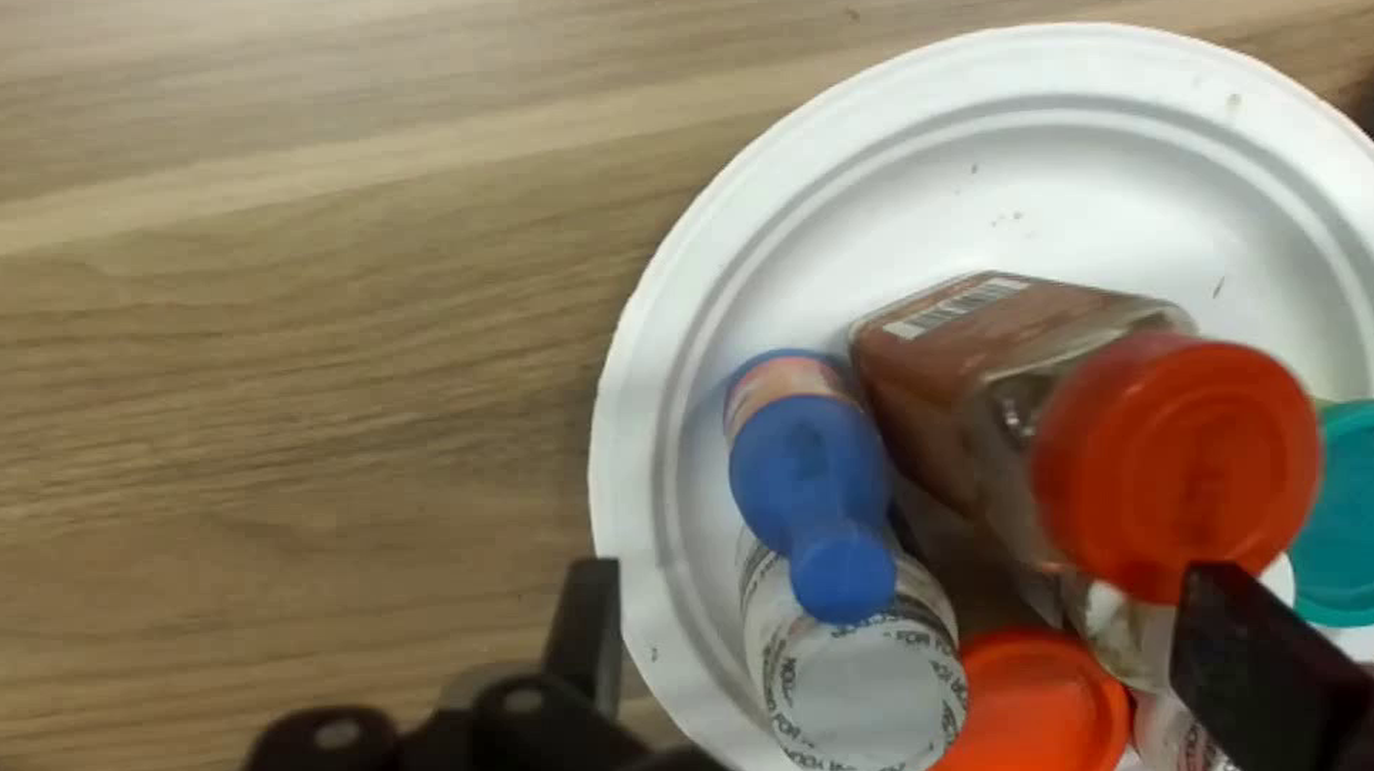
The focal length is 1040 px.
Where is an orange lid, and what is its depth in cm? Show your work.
Position in the image: (1178, 434)
Opposite edges: (1034, 441), (1313, 497)
Apparent size = √((1313 - 1034)² + (497 - 441)²) = 285 px
True size ≈ 4.0 cm
Depth = focal length · true size / apparent size = 1040 · 4.0 / 285 = 14.6 cm
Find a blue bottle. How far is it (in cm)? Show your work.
Position in the image: (805, 455)
Opposite edges: (733, 493), (888, 481)
Apparent size = √((888 - 733)² + (493 - 481)²) = 155 px
True size ≈ 3.1 cm
Depth = focal length · true size / apparent size = 1040 · 3.1 / 155 = 20.8 cm
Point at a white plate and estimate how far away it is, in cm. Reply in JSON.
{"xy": [1082, 152], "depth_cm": 24.7}
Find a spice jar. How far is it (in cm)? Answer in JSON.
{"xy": [1102, 430], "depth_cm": 14.9}
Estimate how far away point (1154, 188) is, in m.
0.252
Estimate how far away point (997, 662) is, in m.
0.237
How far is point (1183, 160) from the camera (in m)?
0.244
